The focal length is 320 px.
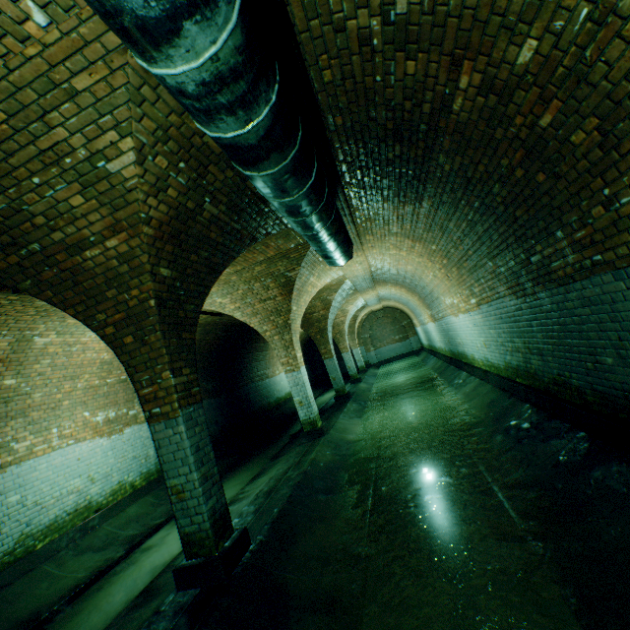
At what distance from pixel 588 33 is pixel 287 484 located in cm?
634

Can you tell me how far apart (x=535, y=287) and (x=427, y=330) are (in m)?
14.2

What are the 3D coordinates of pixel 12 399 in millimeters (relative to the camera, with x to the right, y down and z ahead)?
(-6017, 1673, 6262)

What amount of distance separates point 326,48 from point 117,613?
7.13 metres

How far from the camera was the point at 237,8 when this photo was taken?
145cm

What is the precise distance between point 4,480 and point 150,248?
20.1 feet

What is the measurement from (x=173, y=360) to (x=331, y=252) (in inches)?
106

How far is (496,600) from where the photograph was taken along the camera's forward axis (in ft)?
8.70

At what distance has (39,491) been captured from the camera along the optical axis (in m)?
6.37

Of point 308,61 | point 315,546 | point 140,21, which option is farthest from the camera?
point 315,546

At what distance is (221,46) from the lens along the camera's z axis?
4.83 ft

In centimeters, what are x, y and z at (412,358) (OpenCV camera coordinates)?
(760, 340, 2444)

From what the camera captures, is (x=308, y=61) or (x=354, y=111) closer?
(x=308, y=61)

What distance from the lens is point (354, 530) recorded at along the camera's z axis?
4.14m

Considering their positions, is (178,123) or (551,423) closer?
(178,123)

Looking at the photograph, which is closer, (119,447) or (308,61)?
(308,61)

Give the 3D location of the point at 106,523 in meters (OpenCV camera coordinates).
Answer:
(-4.71, 4.71, 7.13)

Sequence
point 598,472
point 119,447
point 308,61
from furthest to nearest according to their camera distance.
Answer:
1. point 119,447
2. point 598,472
3. point 308,61

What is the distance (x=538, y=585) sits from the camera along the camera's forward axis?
266 cm

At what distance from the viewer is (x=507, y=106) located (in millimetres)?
2664

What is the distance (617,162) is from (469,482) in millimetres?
4244

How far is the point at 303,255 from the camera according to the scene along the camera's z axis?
720 centimetres

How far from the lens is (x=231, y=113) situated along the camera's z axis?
182 cm
